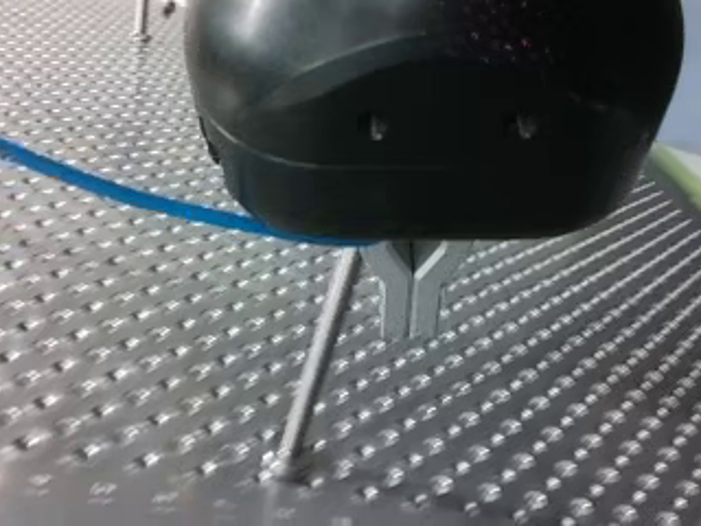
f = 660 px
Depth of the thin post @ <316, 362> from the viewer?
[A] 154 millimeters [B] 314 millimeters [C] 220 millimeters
[C] 220 millimeters

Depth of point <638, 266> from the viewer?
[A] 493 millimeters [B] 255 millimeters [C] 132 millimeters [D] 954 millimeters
[A] 493 millimeters

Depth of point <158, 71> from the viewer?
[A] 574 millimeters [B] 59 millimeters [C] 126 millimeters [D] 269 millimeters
[A] 574 millimeters

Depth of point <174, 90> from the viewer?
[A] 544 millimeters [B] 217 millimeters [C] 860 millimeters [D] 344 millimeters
[A] 544 millimeters

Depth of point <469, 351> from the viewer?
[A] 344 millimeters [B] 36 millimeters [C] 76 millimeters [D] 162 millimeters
[A] 344 millimeters

